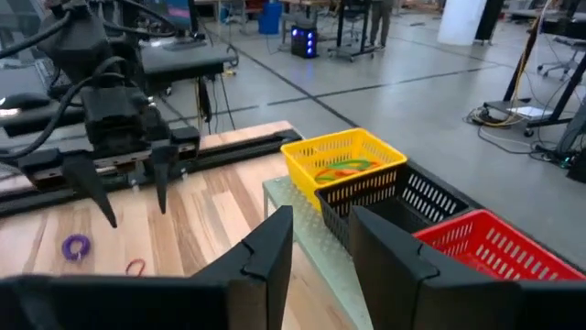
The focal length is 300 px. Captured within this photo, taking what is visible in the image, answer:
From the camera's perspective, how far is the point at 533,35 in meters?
2.557

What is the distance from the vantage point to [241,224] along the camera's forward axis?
0.585 meters

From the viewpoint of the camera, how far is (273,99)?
3.592 metres

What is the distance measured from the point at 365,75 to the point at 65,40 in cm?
446.0

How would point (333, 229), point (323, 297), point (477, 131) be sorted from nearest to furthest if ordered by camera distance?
1. point (333, 229)
2. point (323, 297)
3. point (477, 131)

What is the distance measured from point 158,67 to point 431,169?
6.776 feet

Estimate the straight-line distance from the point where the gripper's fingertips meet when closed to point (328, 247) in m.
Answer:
0.264

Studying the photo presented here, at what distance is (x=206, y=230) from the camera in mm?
569

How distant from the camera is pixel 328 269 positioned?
334 millimetres

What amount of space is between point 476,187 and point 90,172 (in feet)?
7.849

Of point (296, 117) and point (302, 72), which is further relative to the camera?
point (302, 72)

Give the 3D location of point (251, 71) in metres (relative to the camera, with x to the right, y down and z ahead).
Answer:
(-0.668, -1.504, 4.623)

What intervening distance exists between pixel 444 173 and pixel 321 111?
4.883 feet

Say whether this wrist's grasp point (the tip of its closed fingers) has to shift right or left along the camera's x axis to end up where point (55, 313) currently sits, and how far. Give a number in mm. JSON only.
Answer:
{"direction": "left", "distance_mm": 39}

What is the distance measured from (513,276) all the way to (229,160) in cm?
62.0

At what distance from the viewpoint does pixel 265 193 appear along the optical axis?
0.474 metres

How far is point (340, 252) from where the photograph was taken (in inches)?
13.90

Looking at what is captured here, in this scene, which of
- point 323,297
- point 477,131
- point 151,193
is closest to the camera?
point 323,297

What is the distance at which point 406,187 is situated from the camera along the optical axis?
423mm

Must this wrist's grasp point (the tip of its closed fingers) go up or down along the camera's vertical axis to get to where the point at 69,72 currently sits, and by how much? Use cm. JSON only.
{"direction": "up", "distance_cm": 12.0}

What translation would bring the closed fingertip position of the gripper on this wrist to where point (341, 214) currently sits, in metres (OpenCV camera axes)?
(0.052, 0.043, 0.290)

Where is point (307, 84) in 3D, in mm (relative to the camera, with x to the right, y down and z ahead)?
(174, -1121, 4022)

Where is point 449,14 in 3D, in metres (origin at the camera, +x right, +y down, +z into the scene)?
(2.912, -2.887, 5.549)

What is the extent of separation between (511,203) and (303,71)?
3.373 m

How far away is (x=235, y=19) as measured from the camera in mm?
6231

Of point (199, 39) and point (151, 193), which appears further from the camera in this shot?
point (199, 39)
